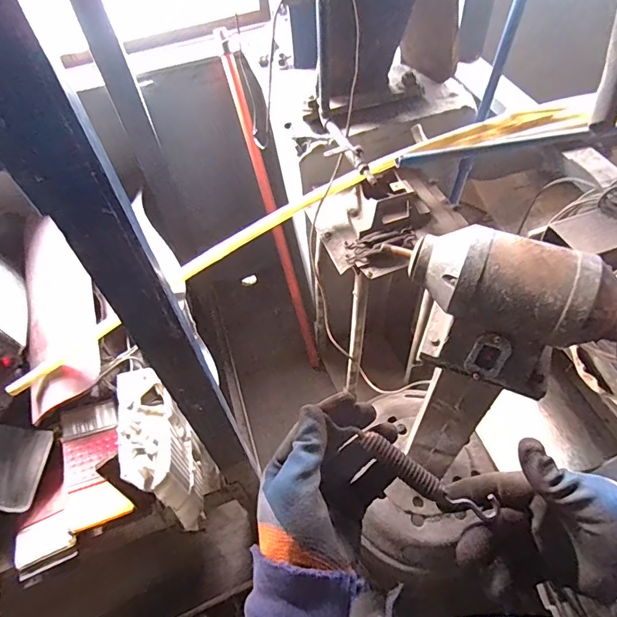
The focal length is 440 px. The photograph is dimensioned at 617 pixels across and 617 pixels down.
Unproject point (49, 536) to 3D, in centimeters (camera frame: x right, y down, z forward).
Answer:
(-63.3, 55.7, 107.8)

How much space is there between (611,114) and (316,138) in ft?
2.105

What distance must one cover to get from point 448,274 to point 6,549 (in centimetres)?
128.3

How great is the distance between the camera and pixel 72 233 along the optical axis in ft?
1.643

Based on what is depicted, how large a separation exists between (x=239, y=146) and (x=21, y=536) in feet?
4.296

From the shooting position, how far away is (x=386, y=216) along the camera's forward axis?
1009 mm

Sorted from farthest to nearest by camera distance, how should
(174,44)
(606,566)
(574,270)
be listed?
(174,44), (574,270), (606,566)

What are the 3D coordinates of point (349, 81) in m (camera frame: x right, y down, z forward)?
(0.086, -0.481, 0.934)

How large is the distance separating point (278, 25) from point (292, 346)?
110.6cm

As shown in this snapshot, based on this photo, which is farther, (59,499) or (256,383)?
(256,383)

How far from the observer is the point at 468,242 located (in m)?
0.558

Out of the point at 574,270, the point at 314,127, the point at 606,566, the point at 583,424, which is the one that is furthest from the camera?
the point at 583,424

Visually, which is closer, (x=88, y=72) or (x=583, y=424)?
(x=88, y=72)

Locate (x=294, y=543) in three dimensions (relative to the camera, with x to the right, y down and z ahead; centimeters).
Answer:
(-1.0, 16.0, 30.0)

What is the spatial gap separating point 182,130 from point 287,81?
40.7 centimetres

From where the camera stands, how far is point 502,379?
0.642m

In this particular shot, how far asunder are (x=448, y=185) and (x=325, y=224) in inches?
16.74

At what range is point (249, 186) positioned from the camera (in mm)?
1650

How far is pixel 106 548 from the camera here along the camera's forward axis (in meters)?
1.187

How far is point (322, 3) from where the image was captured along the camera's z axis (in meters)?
0.774

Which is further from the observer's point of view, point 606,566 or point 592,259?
point 592,259

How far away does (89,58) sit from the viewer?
114.4 centimetres

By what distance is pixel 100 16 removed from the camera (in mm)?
1082
